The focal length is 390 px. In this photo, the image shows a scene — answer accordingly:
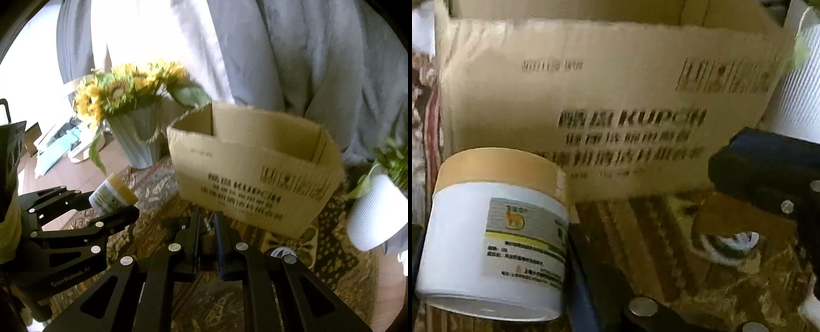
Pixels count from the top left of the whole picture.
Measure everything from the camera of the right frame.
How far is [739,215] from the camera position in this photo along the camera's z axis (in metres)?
0.136

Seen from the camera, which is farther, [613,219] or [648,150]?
[613,219]

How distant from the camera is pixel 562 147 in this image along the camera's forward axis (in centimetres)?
24.2

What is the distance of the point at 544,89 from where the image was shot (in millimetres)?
204

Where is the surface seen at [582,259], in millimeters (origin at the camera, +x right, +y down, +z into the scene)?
(-8, 25, 101)

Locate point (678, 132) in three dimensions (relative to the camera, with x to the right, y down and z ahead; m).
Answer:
(0.043, -0.022, 0.265)

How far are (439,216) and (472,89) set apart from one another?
11.4cm

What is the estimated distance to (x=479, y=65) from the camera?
0.180m

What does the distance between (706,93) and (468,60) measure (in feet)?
0.489

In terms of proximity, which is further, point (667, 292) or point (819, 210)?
point (667, 292)

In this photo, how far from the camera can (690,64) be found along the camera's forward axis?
0.734ft

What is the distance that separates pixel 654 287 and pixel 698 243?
57 mm

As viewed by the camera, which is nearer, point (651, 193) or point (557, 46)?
point (557, 46)

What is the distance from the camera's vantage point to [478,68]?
0.593 ft

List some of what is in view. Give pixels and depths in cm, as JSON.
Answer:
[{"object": "open cardboard box", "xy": [598, 61], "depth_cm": 20.2}, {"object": "tan lid", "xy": [501, 167], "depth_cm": 9.6}]

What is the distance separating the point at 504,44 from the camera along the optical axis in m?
0.177

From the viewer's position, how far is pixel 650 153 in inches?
10.76

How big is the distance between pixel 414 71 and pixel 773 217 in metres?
0.366
